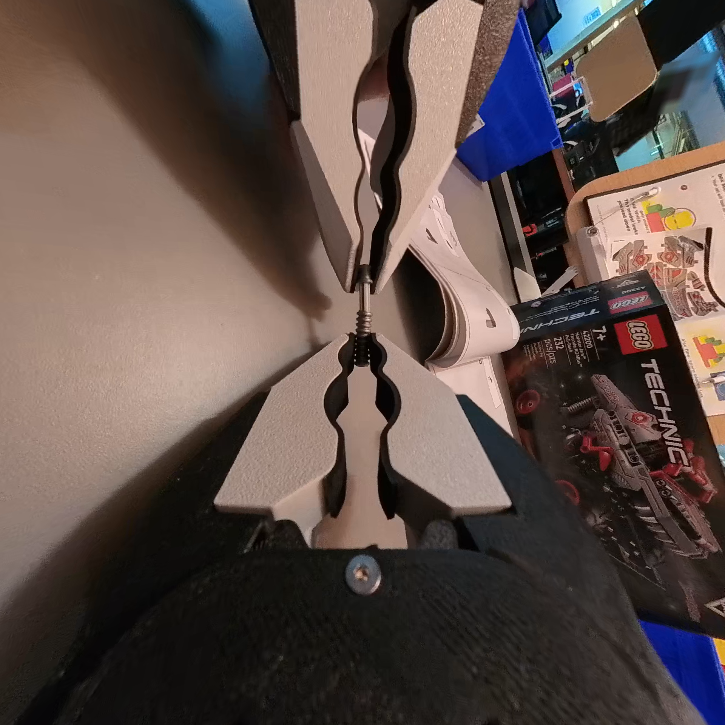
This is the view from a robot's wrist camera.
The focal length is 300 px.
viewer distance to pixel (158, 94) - 11.9 cm
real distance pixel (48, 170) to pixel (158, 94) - 5.8 cm
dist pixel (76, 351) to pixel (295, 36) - 11.4 cm
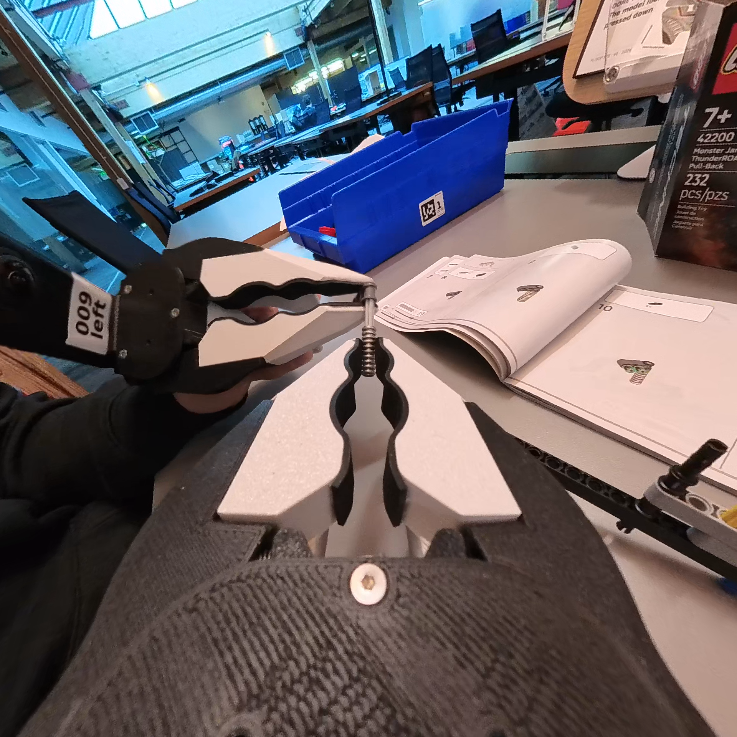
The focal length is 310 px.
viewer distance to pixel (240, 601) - 4.7 cm
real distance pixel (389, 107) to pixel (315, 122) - 272.4 cm
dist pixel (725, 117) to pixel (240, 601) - 32.0 cm
